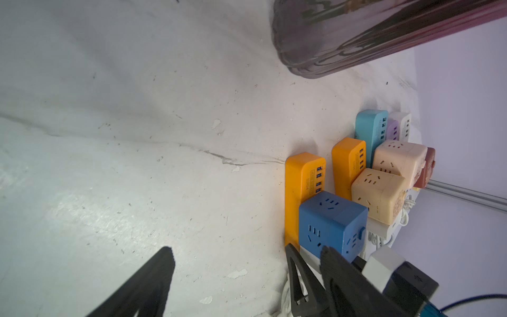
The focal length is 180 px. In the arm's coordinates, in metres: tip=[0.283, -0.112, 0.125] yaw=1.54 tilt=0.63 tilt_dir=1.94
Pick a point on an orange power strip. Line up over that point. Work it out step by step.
Orange power strip: at (298, 178)
Where the gripper would land: (193, 187)
Error right in the picture ≈ 0.130 m
Error up in the picture ≈ -0.011 m (as if seen from straight overhead; perspective puts the point's pixel above the landing spot)
Picture right, in the arm's axes = (cos(yaw), sin(yaw)) = (cos(1.54), sin(1.54)) = (0.031, 1.000)
Picture up, in the arm's axes = (-sin(yaw), cos(yaw)) = (-1.000, 0.031)
Move = error right * picture right + error up * picture up = 0.130 * (0.031, 1.000) + (-0.011) * (-1.000, 0.031) = (0.015, 0.130) m
Target = tip + move = (0.283, -0.112) + (0.015, 0.130) = (0.298, 0.018) m
Distance to move = sqrt(0.015^2 + 0.130^2) = 0.131 m
Lined up already (within 0.02 m)? 0.131 >= 0.02, so no
